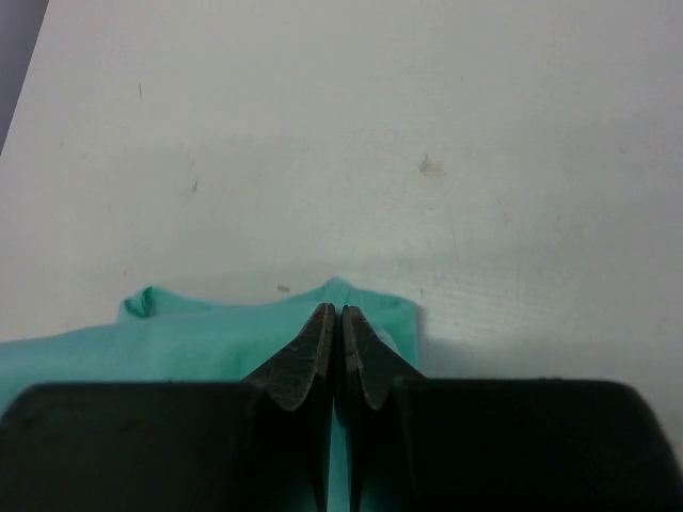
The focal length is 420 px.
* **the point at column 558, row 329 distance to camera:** 22.5 cm
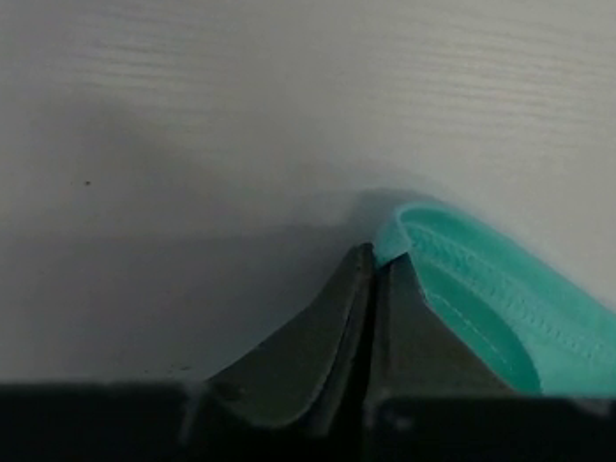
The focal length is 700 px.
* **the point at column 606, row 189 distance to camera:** 17.5 cm
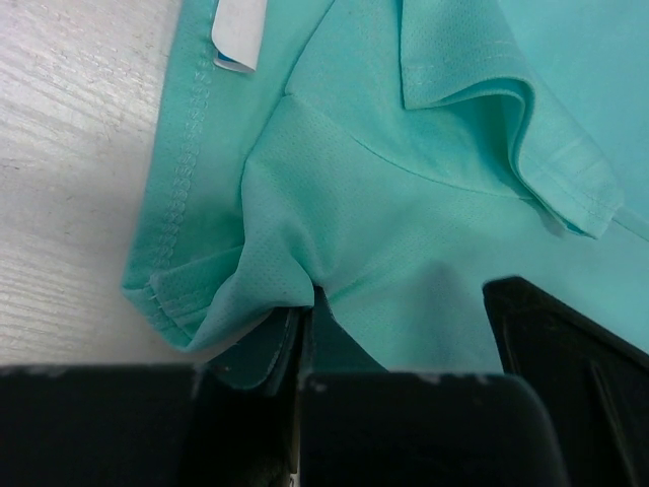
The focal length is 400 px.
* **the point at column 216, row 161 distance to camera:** 12.9 cm
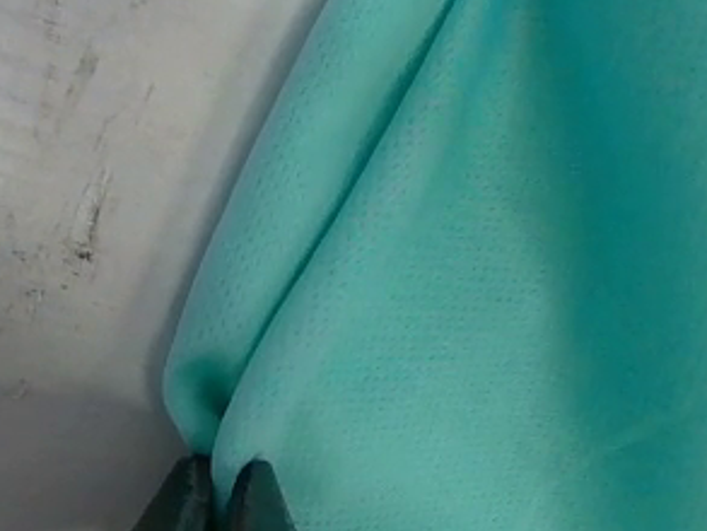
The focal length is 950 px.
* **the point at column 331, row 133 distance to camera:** 13.6 cm
